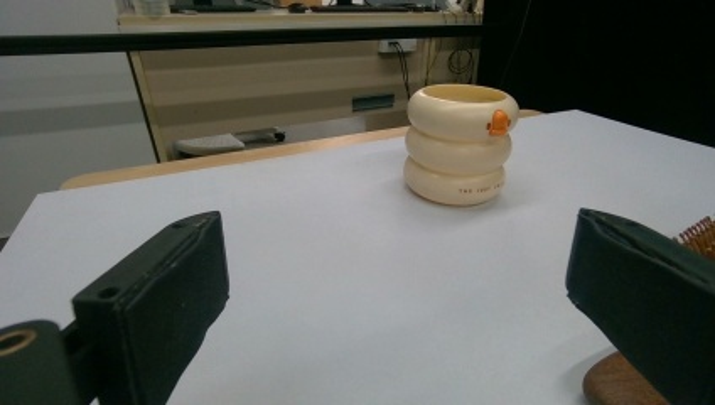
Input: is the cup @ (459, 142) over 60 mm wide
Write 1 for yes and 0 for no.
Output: 1
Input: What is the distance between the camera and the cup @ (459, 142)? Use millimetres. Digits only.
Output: 321
